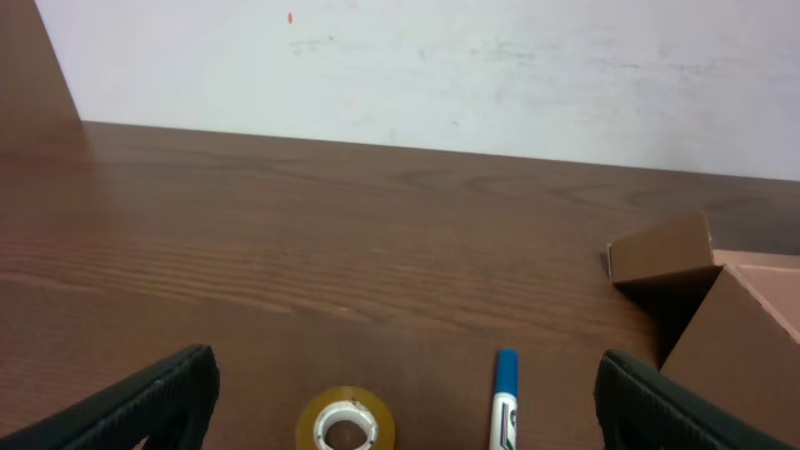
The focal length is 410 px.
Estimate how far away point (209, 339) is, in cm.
29.6
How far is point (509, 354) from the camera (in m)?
0.283
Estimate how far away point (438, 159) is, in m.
0.576
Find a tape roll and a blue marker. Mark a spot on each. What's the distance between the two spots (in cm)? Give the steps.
Tape roll: pixel (351, 404), depth ~ 23.9 cm
Blue marker: pixel (504, 404), depth ~ 24.7 cm
Gap across the image ~ 9.2 cm
Depth gap = 24.7 - 23.9 = 0.8 cm
Distance = sqrt(gap across the image**2 + depth gap**2) = sqrt(9.2**2 + 0.8**2) = 9.2 cm
